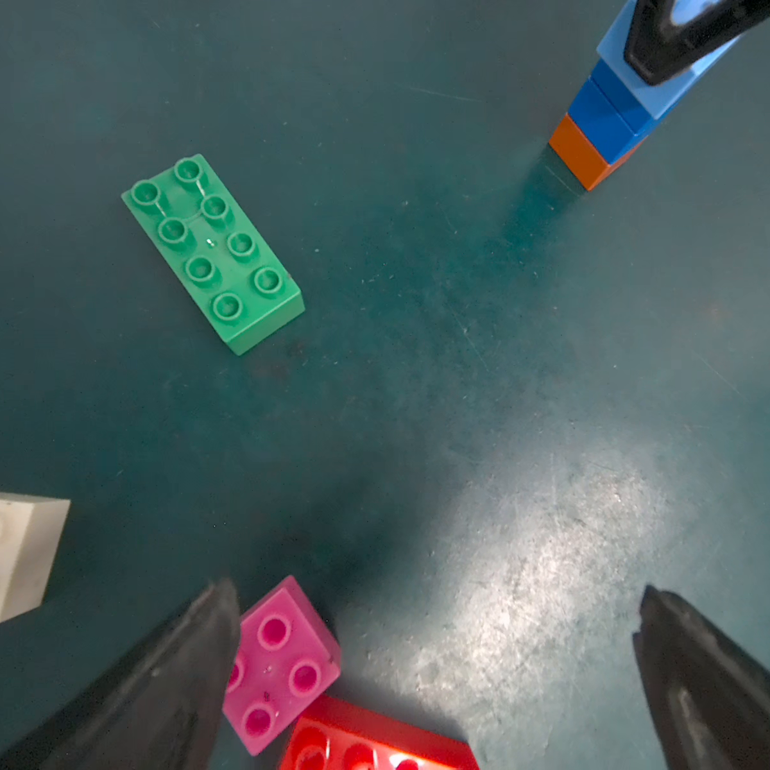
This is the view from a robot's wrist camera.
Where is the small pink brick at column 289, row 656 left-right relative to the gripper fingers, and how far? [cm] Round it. left: 5
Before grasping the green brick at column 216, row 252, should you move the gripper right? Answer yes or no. no
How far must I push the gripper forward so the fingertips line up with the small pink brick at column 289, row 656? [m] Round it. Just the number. 0.02
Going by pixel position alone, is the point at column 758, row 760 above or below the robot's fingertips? below
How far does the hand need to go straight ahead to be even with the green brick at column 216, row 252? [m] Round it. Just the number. 0.09
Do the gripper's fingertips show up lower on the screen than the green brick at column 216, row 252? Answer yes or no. yes
